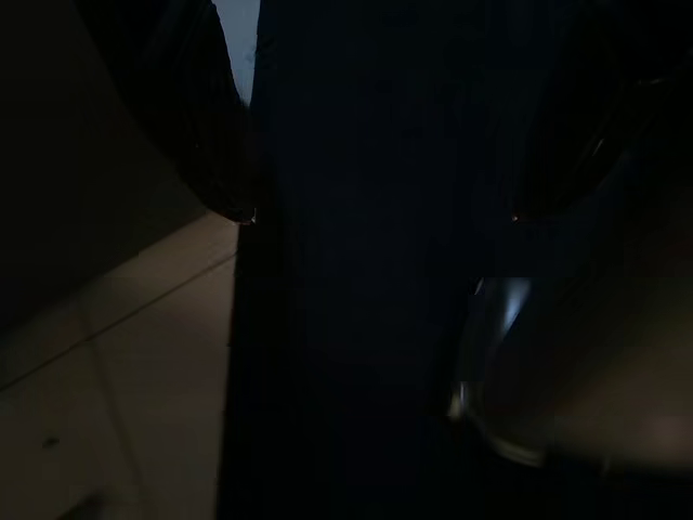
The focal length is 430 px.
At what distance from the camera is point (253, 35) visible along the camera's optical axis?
31.38 inches

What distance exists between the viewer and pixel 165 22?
0.07m

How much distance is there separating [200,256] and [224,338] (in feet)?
0.50

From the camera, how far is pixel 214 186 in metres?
0.10

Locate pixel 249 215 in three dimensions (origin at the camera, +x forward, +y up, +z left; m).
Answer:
(0.116, 0.014, 0.027)

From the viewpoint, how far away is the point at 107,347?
0.74 m

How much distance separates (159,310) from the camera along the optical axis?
2.352ft

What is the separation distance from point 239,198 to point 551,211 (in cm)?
7.8

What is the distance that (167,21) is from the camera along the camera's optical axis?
68 millimetres

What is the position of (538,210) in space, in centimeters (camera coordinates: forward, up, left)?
(10.9, 1.4, -4.9)

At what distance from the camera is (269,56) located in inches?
30.39

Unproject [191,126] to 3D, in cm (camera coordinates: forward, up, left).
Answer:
(8.0, 2.6, 3.0)

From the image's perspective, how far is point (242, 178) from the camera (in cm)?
10.6

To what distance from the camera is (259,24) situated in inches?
31.24
